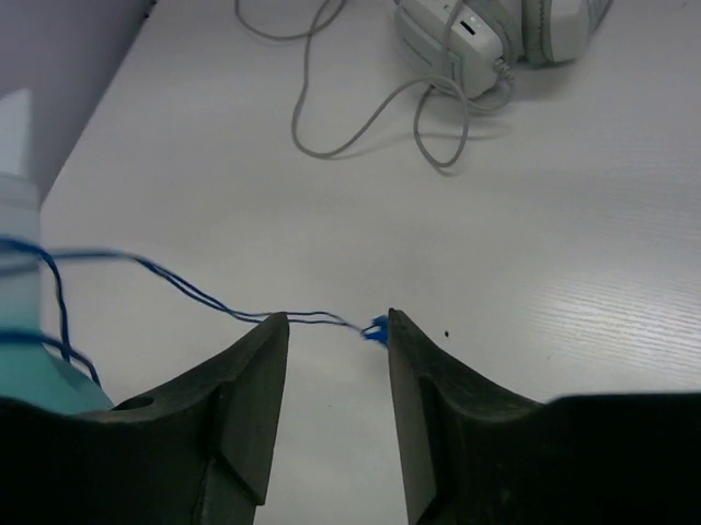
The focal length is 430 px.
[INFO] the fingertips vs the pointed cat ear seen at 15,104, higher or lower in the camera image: Lower.
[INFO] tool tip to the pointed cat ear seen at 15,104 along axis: 2.5 inches.
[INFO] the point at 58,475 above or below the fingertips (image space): Below.
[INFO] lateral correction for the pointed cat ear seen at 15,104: Left.
